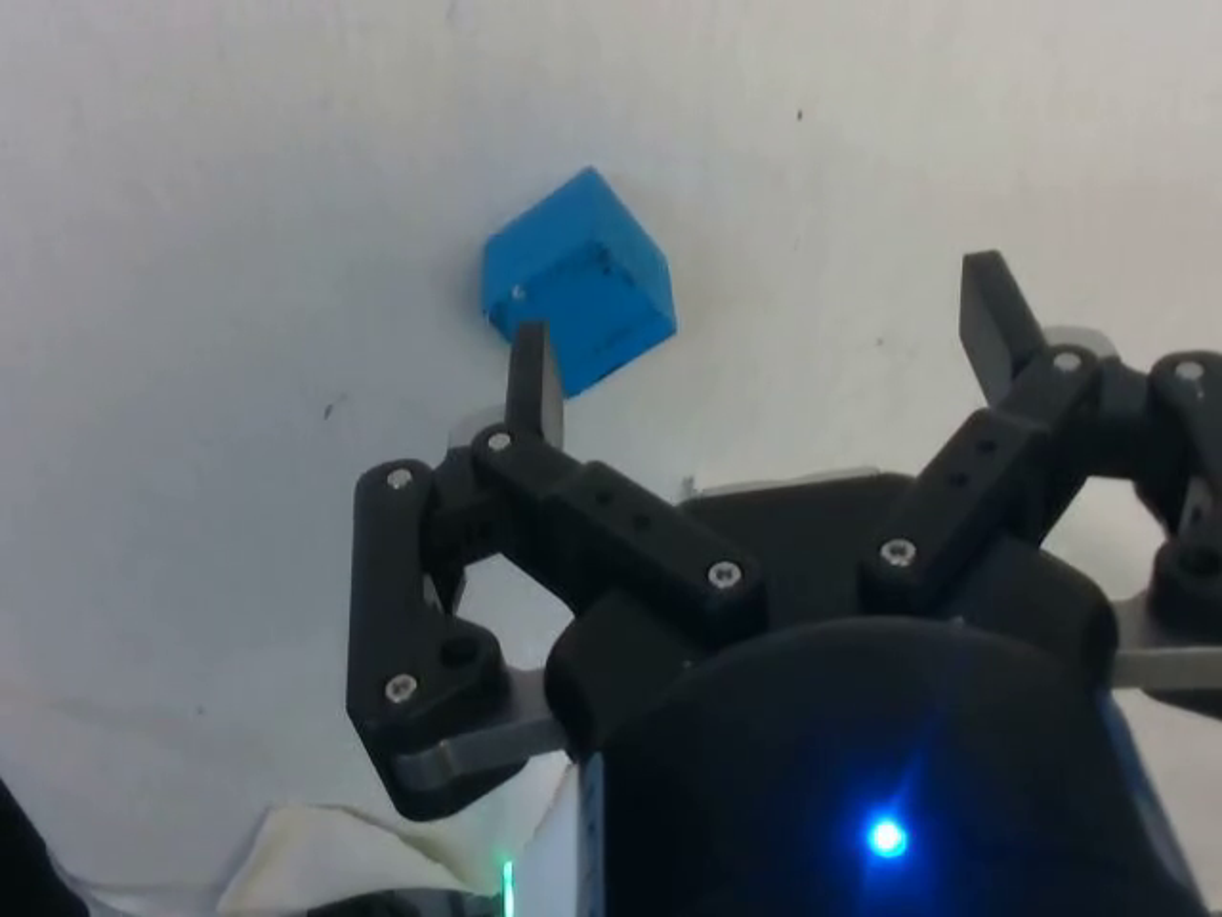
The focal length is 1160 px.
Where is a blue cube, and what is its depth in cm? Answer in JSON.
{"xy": [575, 281], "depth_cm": 39.0}
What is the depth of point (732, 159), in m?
0.42
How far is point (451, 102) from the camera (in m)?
0.40
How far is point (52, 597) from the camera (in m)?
0.54
